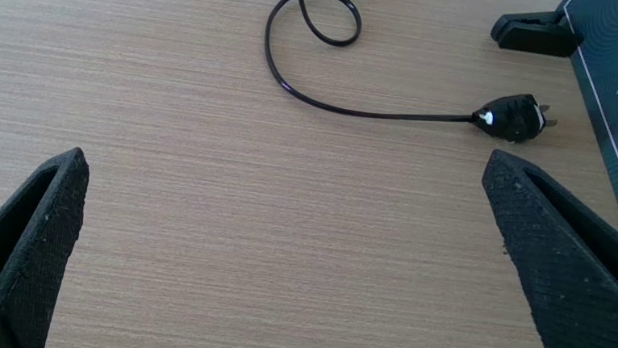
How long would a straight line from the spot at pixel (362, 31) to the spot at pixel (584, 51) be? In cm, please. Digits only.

16

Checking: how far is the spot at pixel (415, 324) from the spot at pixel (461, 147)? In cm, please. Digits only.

13

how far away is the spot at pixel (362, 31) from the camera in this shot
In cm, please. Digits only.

40

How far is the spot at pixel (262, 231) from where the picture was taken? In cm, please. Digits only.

29

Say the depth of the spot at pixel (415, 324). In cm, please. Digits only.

28

